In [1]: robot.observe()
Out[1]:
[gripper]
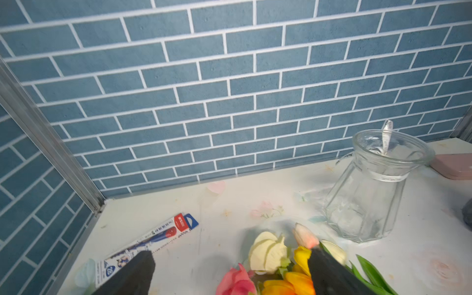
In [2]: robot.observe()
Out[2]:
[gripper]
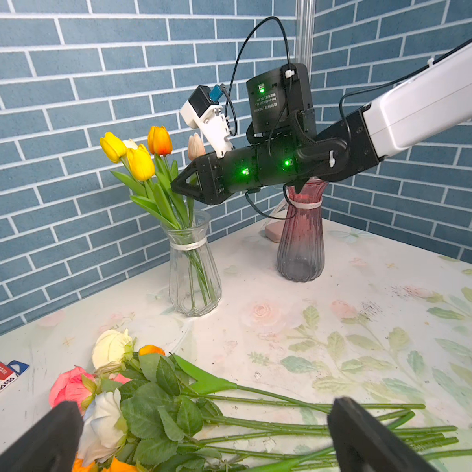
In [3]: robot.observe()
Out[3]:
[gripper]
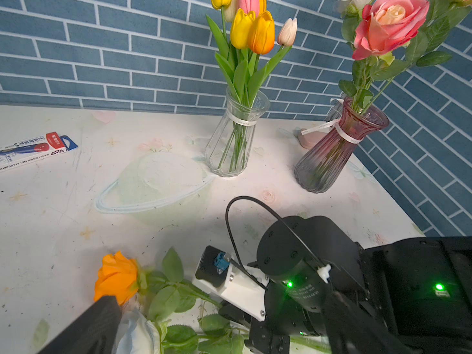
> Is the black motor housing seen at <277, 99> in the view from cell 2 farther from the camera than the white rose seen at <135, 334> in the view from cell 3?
yes
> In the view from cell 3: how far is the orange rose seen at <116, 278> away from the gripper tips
approx. 0.24 m
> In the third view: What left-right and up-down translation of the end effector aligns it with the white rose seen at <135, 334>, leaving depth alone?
left by 0.10 m / down by 0.19 m
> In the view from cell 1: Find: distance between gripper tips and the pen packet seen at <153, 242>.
approx. 0.33 m
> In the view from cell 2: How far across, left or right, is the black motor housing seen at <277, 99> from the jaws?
right by 0.09 m
